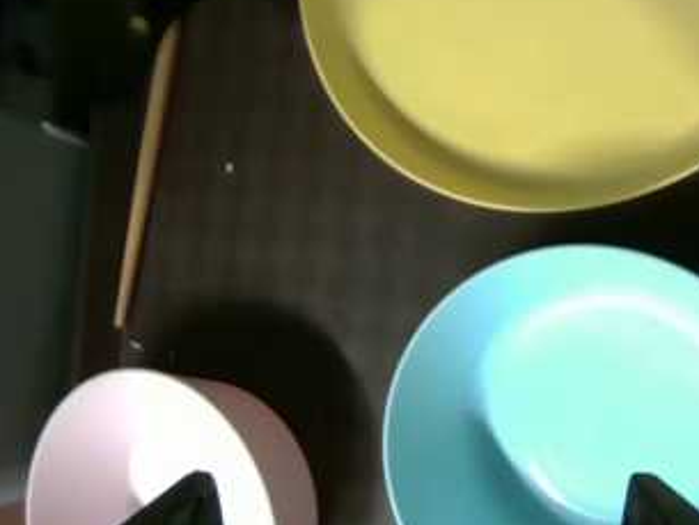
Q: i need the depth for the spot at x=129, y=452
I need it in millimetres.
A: 318 mm
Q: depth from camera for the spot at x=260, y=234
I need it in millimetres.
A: 305 mm
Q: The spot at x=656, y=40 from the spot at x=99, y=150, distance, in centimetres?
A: 23.8 cm
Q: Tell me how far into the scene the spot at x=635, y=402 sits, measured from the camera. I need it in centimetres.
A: 23.1 cm
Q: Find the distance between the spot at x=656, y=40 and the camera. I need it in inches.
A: 9.1 in
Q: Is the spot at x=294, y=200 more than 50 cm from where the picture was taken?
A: no
